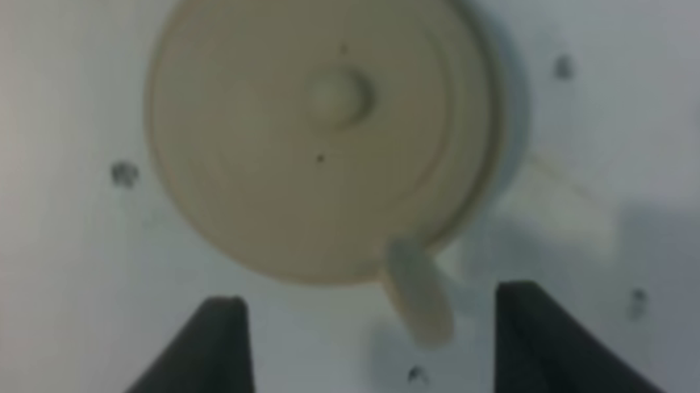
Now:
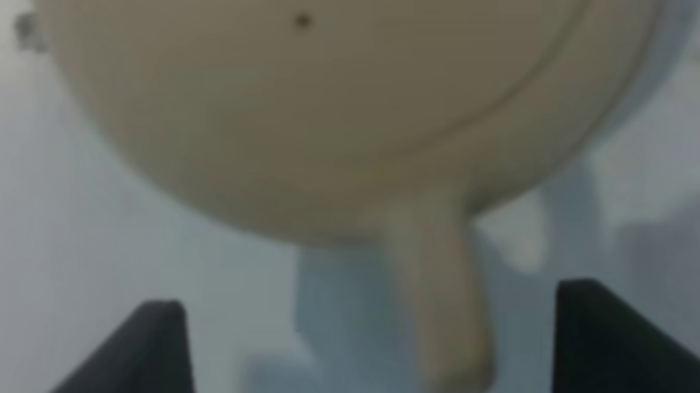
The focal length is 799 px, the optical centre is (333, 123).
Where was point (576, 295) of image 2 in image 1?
on the gripper
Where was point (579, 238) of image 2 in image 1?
[469, 279]
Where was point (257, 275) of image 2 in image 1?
[259, 321]
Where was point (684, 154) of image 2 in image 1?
[528, 219]
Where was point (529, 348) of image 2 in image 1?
[444, 357]
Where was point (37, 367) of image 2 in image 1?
out of view
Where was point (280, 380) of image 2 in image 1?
out of view
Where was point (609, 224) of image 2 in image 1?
[487, 268]
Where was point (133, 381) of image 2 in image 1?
on the gripper
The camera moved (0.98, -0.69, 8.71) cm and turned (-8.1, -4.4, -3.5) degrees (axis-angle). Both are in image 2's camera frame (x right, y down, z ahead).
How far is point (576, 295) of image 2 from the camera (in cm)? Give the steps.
Match in image 1: it moves with the camera, so can't triangulate
Depth by eye ≈ 10.9 cm
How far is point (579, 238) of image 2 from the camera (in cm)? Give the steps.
Match in image 1: (469, 279)
Lens distortion: small
With the camera's turn undone = (469, 279) rotated by (8.1, 4.4, 3.5) degrees = (524, 175)
Parallax in y = 175 - 238 = -63 px
Pixels from centre = 175 - 123 = 52 px
Depth = (focal length · move down - pixels from centre · move ahead) / parallax = (799 · (-0.69) - 52 · 8.71) / (-63) = (-551.31 - 452.92) / (-63) = -1004.23 / (-63) = 15.9 cm
